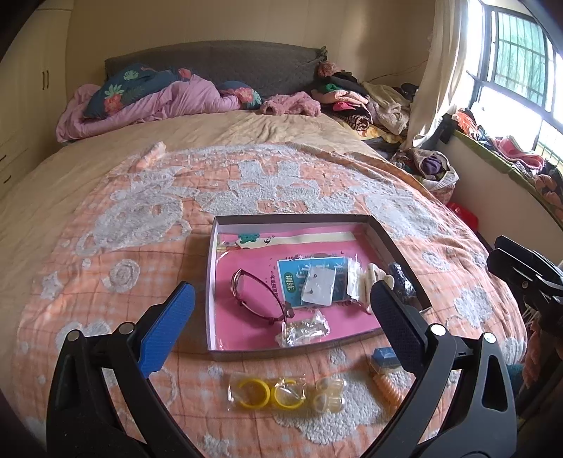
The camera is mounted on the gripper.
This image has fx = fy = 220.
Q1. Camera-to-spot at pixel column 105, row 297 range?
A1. Estimated at 23.1 cm.

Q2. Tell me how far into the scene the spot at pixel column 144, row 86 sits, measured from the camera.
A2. Close to 95.6 cm.

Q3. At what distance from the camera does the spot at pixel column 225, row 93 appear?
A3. Close to 124.8 cm.

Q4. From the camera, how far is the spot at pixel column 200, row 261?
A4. Around 31.6 cm.

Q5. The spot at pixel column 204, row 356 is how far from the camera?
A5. Maybe 20.6 cm.

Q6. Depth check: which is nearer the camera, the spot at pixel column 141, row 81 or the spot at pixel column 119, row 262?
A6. The spot at pixel column 119, row 262 sits closer.

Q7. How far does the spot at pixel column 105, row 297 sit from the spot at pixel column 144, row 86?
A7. Straight line: 135.8 cm.

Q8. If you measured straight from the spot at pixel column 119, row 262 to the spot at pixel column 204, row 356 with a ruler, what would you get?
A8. Around 21.2 cm.

